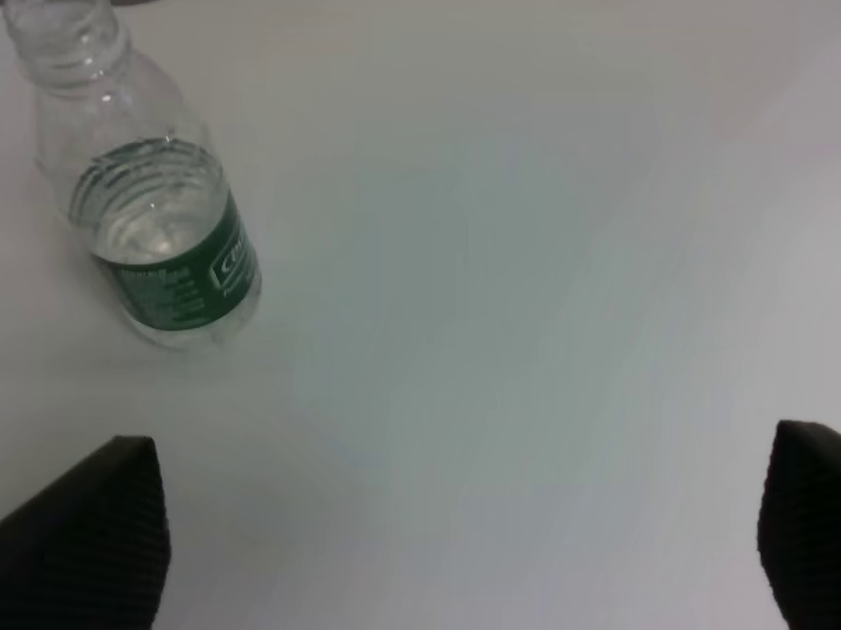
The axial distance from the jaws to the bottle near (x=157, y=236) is 7.4 inches.
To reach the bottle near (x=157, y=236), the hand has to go left.
